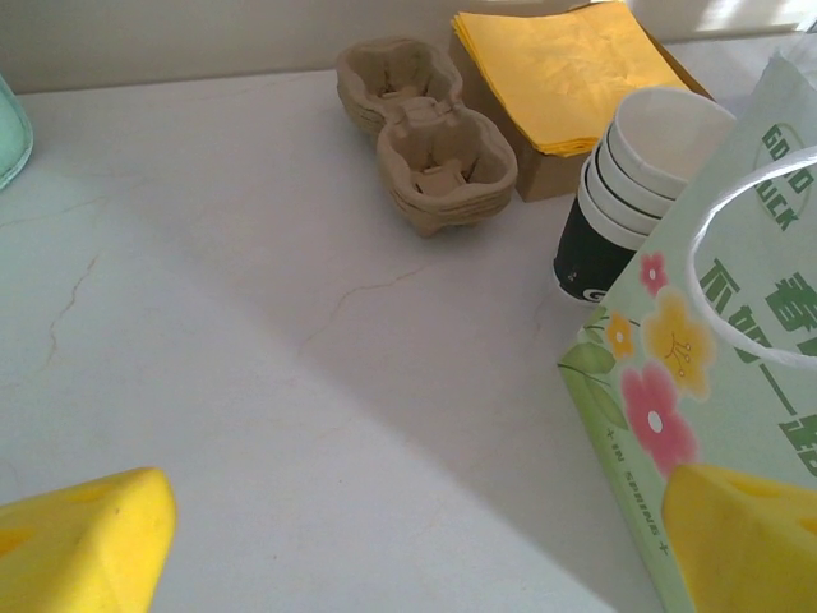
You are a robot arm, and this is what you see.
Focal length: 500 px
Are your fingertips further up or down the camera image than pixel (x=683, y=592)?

The fingertips are further up in the camera image.

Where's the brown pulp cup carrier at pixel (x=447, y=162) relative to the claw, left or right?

Right.

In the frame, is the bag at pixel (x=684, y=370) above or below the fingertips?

The bag at pixel (x=684, y=370) appears above the fingertips in the frame.

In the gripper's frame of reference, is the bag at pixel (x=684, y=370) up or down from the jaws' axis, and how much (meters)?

Shift 0.064 m down.

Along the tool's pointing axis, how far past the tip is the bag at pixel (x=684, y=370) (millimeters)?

Around 140 mm forward.

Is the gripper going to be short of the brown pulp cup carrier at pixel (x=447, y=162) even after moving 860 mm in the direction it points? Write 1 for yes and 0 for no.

0

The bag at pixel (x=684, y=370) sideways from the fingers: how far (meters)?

Approximately 0.134 m to the right.

